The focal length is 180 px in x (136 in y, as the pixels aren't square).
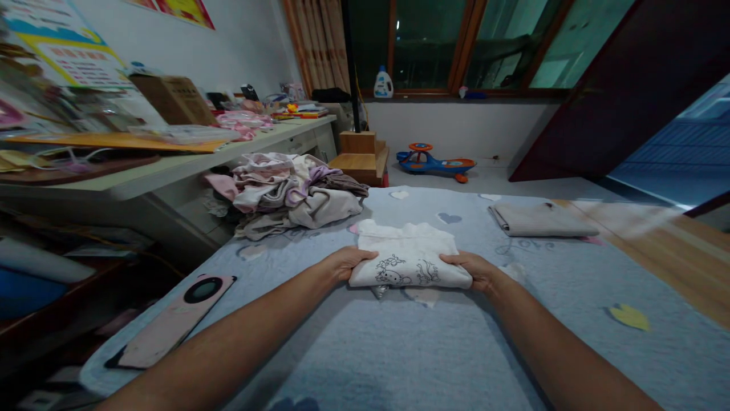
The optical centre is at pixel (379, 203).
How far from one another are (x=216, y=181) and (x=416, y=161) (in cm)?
196.5

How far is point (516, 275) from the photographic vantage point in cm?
38.1

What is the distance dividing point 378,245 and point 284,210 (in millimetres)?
294

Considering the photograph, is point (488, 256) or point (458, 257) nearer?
point (458, 257)

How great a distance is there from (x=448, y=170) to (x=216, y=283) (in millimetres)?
1966

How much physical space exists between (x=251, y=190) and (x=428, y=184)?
1.763m

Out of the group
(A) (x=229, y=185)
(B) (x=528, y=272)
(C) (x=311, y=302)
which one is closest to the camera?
(C) (x=311, y=302)

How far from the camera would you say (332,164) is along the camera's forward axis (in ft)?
2.820

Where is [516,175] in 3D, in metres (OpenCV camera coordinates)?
(1.437, -0.386, 1.862)

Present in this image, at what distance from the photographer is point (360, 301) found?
0.337 meters

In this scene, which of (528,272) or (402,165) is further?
(402,165)

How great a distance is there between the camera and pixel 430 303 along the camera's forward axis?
1.098 feet

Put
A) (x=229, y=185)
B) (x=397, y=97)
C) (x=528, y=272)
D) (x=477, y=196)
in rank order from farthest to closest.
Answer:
1. (x=397, y=97)
2. (x=477, y=196)
3. (x=229, y=185)
4. (x=528, y=272)

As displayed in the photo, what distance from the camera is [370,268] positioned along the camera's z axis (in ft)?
1.135

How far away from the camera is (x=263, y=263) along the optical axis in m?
0.416

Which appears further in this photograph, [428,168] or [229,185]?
[428,168]

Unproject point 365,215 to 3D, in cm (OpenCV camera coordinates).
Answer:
(-4.8, 5.4, 58.1)

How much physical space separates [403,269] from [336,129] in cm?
139.5

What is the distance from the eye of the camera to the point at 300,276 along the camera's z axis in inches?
11.28

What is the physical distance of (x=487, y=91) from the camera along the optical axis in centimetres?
174.6

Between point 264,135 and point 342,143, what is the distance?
399 millimetres

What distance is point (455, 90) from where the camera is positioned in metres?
1.693

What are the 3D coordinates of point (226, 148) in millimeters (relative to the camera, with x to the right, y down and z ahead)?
(-419, -198, 482)
